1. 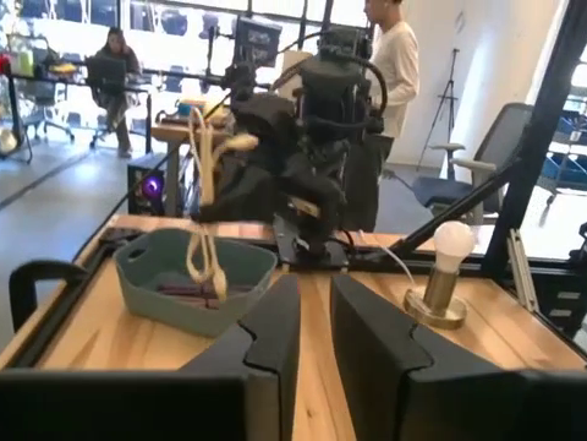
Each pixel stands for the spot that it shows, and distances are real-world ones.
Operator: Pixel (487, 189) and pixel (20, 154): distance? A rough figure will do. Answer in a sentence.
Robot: Measured point to point, pixel (487, 189) and pixel (20, 154) are 4.4 m apart.
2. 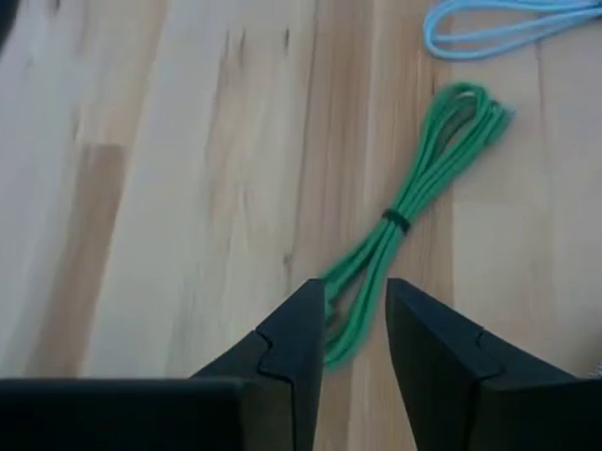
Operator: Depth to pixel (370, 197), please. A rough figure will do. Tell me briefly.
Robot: In camera coordinates, pixel (370, 197) has a depth of 0.2 m.
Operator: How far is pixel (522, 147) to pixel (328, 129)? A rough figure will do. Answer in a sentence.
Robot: The actual distance between pixel (522, 147) and pixel (328, 129) is close to 0.1 m.
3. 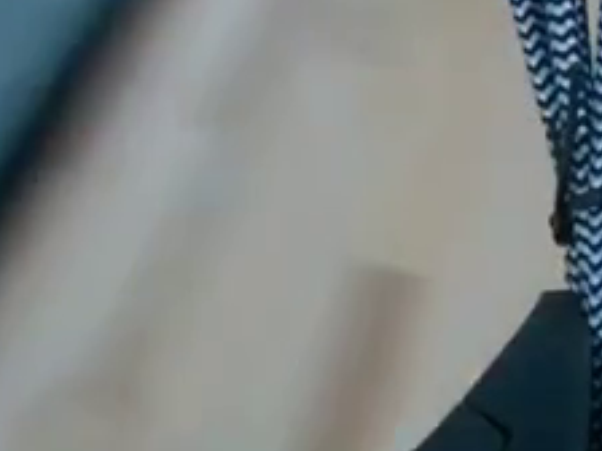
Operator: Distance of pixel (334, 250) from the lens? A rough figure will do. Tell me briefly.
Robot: The photo places pixel (334, 250) at a depth of 0.3 m.
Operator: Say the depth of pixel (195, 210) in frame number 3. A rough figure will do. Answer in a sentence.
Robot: By my estimate, pixel (195, 210) in frame number 3 is 0.4 m from the camera.
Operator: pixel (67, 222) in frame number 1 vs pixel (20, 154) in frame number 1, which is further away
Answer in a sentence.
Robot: Of pixel (67, 222) in frame number 1 and pixel (20, 154) in frame number 1, the one with the larger depth is pixel (20, 154) in frame number 1.
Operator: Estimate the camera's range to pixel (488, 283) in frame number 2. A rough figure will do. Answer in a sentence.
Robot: From the lens, pixel (488, 283) in frame number 2 is about 0.2 m away.
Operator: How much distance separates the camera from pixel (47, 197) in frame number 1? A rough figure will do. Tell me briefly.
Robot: Pixel (47, 197) in frame number 1 sits 2.9 m from the camera.
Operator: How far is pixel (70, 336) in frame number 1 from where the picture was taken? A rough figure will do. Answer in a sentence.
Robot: Pixel (70, 336) in frame number 1 has a depth from the camera of 0.5 m.
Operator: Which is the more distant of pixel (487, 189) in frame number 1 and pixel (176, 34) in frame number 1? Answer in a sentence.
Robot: As for pixel (487, 189) in frame number 1 and pixel (176, 34) in frame number 1, the farther away is pixel (176, 34) in frame number 1.
